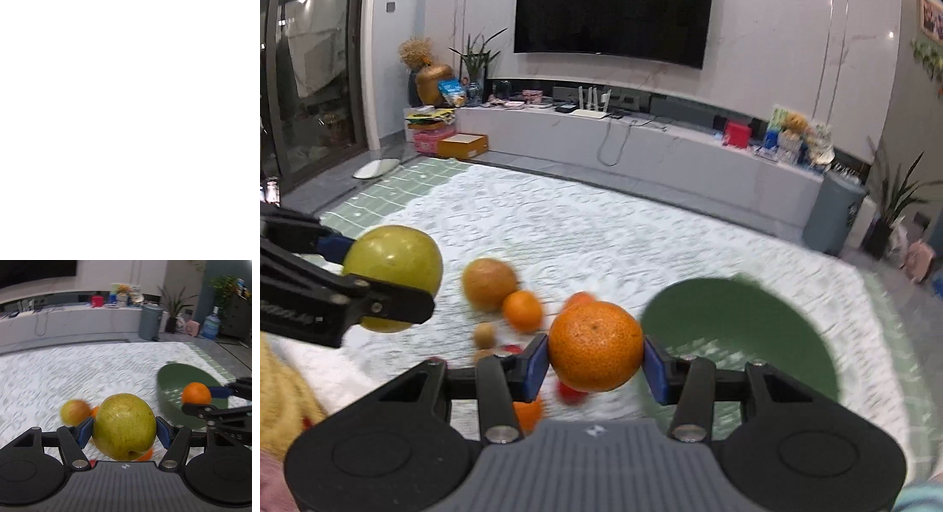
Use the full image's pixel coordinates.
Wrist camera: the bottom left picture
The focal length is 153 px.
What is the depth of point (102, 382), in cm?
43.7
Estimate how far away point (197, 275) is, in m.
1.78
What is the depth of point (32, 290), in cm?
131.6
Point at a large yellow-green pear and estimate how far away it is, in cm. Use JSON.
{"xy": [124, 426], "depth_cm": 11.5}
